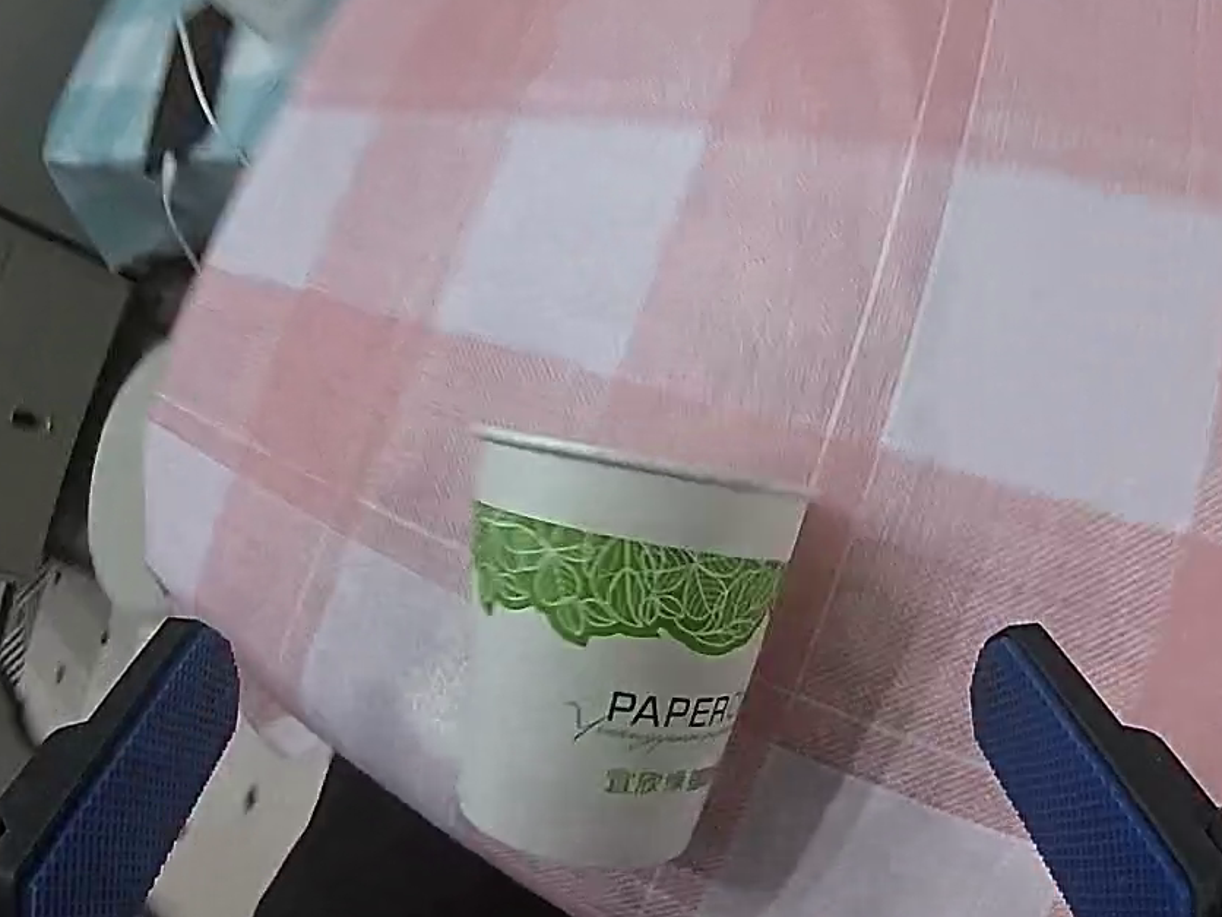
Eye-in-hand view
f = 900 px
Tell me how wide the white green-print cup at column 623, row 579 is. (Unit: cm) No need to be exact.
=> 6 centimetres
Let me know the depth of the white green-print cup at column 623, row 579. (Unit: cm) No need to be exact.
=> 16 centimetres
